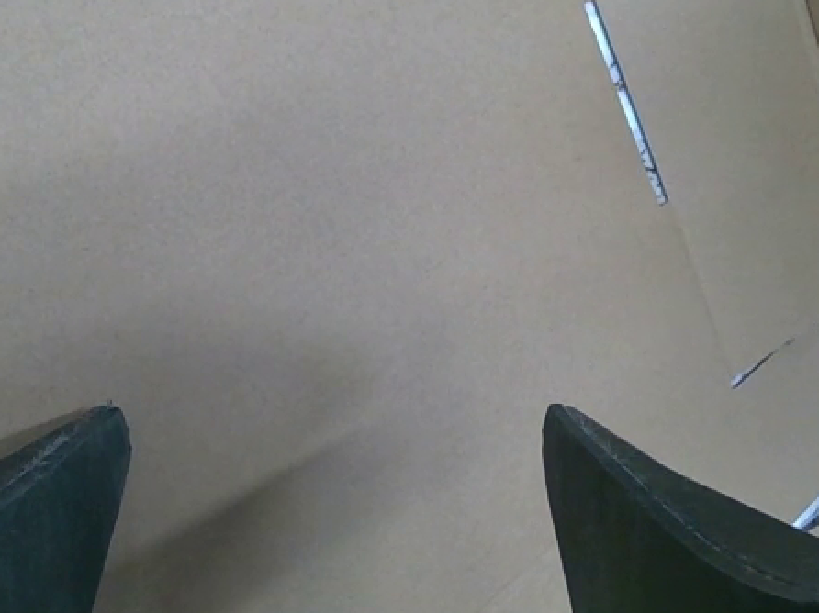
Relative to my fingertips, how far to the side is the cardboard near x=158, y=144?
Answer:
1.3 inches to the left
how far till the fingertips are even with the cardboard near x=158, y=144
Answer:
Roughly 1.8 inches
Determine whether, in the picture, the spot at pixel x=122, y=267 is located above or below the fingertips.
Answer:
Above
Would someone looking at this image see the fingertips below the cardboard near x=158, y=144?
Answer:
Yes
